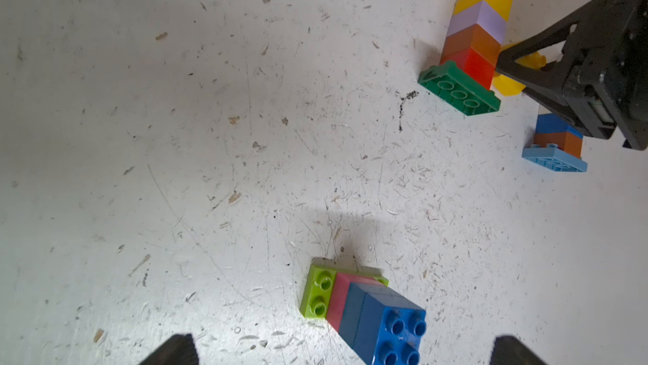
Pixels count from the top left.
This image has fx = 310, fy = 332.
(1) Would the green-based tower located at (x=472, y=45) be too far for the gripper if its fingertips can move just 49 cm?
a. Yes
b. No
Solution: b
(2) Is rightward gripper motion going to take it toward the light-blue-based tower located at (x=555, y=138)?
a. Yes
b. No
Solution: a
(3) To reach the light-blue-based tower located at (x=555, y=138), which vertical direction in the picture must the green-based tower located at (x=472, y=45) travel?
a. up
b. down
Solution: b
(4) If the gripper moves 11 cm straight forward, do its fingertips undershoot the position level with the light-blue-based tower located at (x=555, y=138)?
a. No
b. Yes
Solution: b
